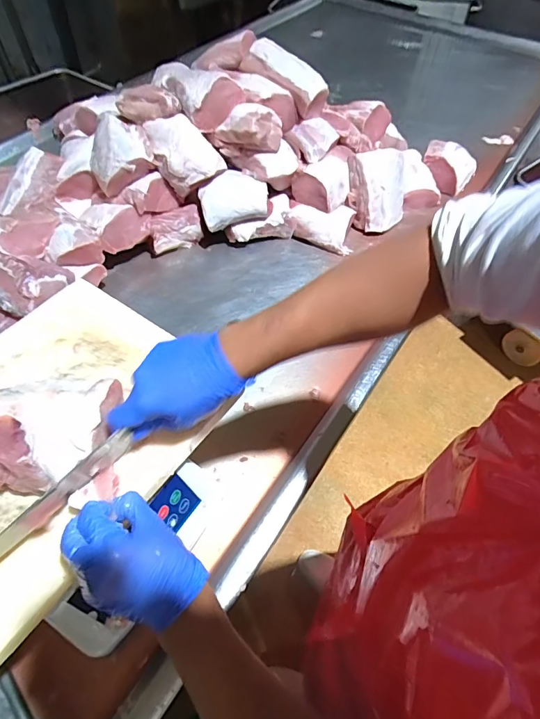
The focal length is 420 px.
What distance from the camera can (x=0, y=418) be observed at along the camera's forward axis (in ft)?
1.326

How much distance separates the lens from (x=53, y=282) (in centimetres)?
69.8

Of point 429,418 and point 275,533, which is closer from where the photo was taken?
point 275,533

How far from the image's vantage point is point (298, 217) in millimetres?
900

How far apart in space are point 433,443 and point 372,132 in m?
1.093

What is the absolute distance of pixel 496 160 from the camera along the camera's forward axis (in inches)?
46.52

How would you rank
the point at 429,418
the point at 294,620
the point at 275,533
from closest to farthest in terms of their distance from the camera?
the point at 275,533 < the point at 294,620 < the point at 429,418

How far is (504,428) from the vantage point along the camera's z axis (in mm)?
240

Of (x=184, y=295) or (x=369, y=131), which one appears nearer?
(x=184, y=295)

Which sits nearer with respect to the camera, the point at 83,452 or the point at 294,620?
the point at 83,452

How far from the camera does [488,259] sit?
29.8cm

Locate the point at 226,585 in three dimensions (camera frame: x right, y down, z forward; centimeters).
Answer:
(-5.3, 27.7, 50.7)

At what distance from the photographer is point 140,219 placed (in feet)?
2.763

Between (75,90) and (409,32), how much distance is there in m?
1.506

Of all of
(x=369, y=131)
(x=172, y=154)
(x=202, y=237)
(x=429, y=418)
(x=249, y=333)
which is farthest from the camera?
(x=429, y=418)

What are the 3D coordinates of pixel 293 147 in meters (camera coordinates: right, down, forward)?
(0.052, -0.469, 0.918)

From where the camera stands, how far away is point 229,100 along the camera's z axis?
2.721 feet

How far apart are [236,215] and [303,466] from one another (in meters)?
0.530

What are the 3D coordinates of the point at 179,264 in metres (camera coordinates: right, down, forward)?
(-0.195, -0.204, 0.890)

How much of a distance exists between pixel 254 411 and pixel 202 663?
37.7 cm

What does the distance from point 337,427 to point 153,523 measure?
1.105 ft

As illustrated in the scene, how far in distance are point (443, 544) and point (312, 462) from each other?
38.1 centimetres

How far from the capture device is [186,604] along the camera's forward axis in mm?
346
